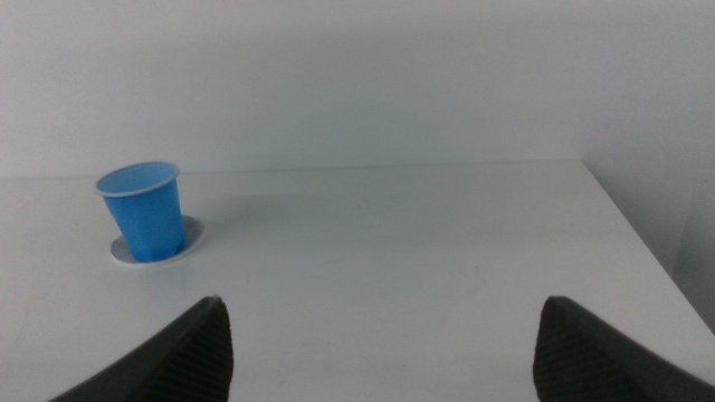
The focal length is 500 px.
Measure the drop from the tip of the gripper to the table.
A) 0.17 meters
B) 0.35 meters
A
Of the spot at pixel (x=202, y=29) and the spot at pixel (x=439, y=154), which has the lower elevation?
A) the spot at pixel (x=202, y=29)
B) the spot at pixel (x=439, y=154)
B
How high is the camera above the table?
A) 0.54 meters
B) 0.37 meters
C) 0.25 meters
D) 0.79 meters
C
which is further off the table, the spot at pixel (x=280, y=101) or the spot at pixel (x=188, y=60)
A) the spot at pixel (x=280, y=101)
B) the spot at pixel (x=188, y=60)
B
